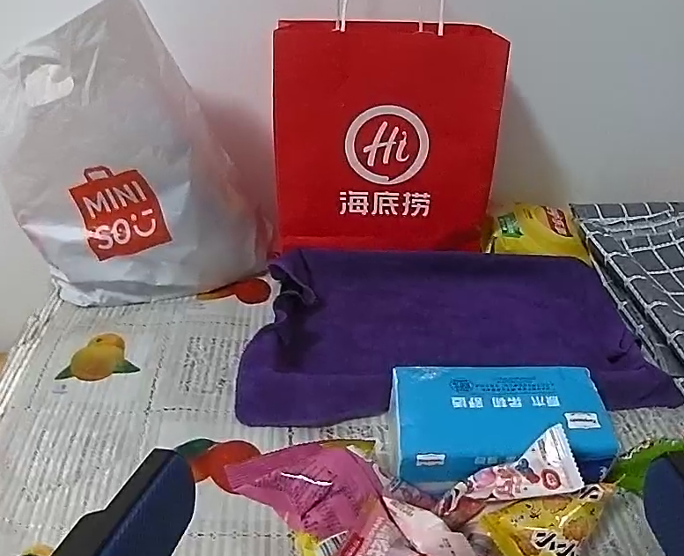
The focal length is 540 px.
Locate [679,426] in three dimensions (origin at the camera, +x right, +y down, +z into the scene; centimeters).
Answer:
(29.5, 13.2, 39.8)

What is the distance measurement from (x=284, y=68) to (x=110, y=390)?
0.34m

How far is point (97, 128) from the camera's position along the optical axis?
0.44 meters

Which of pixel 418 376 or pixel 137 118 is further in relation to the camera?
pixel 137 118

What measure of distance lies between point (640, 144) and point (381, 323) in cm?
46.5

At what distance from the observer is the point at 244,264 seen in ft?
1.94

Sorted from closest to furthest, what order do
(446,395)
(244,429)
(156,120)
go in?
1. (446,395)
2. (244,429)
3. (156,120)

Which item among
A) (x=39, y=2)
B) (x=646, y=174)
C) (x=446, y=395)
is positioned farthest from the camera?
(x=646, y=174)

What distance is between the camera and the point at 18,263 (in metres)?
0.70

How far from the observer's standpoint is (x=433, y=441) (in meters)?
0.34

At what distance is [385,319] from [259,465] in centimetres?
25.1

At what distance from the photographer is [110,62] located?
40.3cm

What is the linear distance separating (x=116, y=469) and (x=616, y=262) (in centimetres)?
52.2

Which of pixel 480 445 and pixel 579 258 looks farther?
pixel 579 258

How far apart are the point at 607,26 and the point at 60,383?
0.74m

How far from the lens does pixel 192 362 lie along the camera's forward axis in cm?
48.4

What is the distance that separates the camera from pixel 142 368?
47.4cm

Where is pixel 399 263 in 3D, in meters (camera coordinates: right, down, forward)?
(0.062, -0.016, 0.586)

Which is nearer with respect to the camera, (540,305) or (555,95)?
(540,305)

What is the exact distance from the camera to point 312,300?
53.9 centimetres

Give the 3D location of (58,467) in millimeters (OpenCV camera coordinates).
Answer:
(-232, 145, 372)

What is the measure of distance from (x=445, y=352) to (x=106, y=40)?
1.350 ft

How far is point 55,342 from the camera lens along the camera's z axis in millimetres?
500
